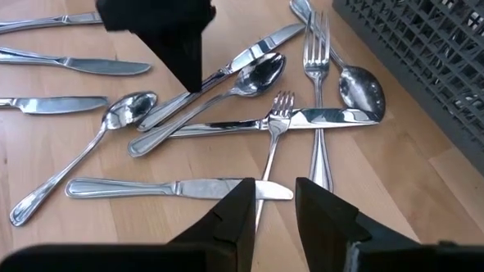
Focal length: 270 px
[INFO] the knife seen at x=178, y=188 lateral offset from jaws: left by 0.08 m
[INFO] tool tip to the fork seen at x=277, y=106: 0.17 m
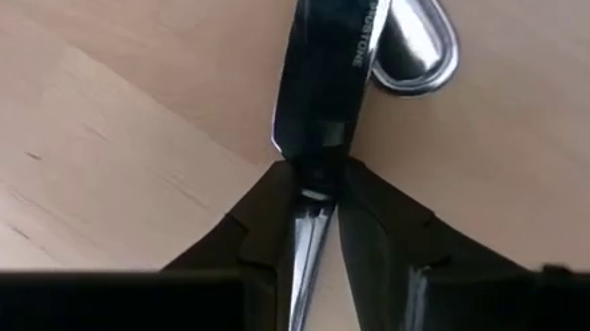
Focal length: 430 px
[INFO] the spoon seen at x=413, y=35 lateral offset from jaws: right by 0.02 m
[INFO] tool tip to the knife seen at x=334, y=26: 0.04 m
